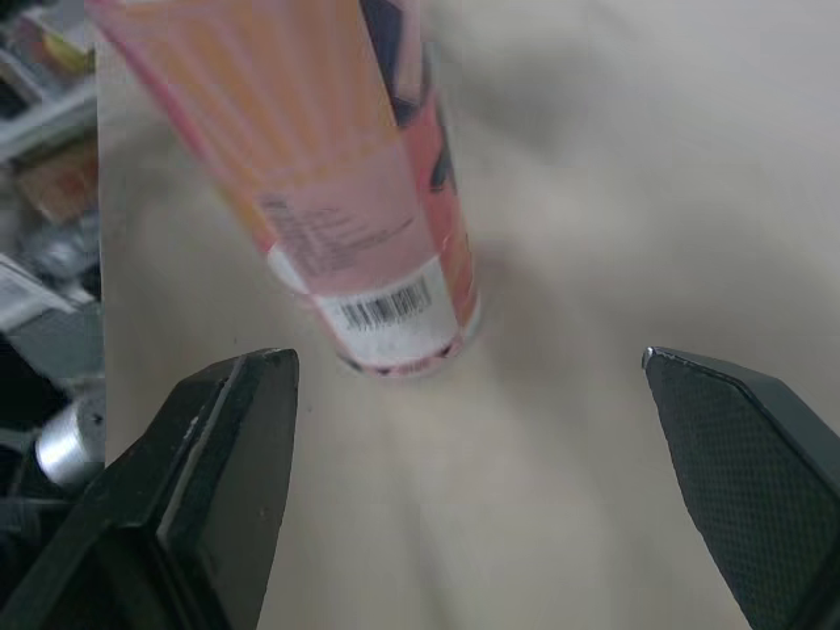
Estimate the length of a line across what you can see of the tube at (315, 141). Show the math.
Real size ≈ 5.3 cm
Edge pixels: (231, 204), (423, 61)
Size in pixels = sqrt((423 - 231)^2 + (204 - 61)^2) = 239 px
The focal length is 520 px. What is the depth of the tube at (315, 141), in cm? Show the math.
Depth = focal length * real size / size in pixels = 520 * 5.3 / 239 = 11.5 cm
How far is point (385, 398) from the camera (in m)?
0.173
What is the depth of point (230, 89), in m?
0.092
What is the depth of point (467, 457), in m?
0.155
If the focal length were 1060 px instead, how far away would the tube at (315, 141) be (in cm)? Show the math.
Depth = focal length * real size / size in pixels = 1060 * 5.3 / 239 = 23.5 cm
